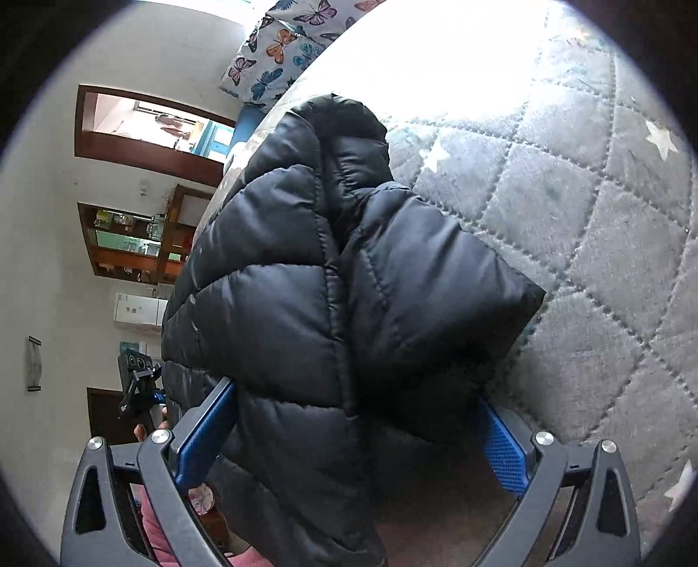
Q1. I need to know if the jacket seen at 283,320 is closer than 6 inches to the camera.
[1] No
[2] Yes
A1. 2

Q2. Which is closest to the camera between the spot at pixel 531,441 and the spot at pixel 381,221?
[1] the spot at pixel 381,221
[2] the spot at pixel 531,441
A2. 2

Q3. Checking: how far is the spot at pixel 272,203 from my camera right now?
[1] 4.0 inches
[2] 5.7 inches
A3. 1

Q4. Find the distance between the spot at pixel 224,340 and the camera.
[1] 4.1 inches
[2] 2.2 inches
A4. 1

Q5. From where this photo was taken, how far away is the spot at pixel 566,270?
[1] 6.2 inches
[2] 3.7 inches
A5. 2

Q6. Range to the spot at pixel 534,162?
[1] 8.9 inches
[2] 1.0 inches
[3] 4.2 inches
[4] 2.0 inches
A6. 3

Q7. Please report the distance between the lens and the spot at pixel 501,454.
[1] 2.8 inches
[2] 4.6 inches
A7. 1

